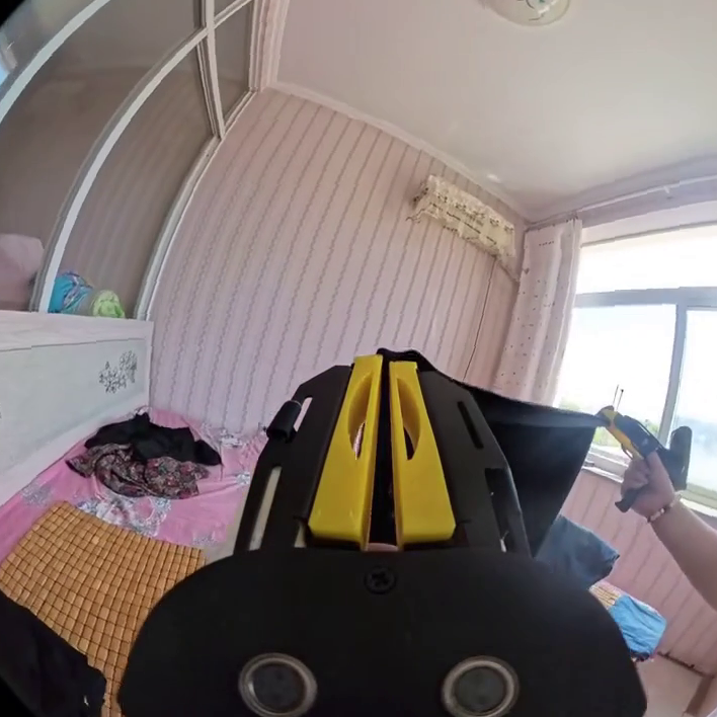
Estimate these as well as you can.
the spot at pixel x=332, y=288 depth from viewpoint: 1.88 metres.
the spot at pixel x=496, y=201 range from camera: 2.21 metres.
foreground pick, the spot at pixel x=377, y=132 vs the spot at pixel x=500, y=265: The spot at pixel x=377, y=132.
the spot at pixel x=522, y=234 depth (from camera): 2.30 metres.
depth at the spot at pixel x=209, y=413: 1.73 metres.
